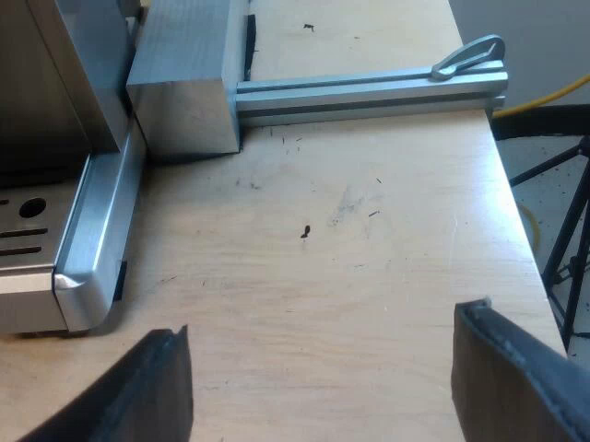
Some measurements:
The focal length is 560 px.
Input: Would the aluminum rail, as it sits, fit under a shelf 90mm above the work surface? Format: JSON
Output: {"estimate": true}
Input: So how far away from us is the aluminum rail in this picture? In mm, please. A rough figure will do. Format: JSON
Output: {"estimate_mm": 498}
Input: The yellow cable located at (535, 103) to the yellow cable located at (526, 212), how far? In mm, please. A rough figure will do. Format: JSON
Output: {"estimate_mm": 511}
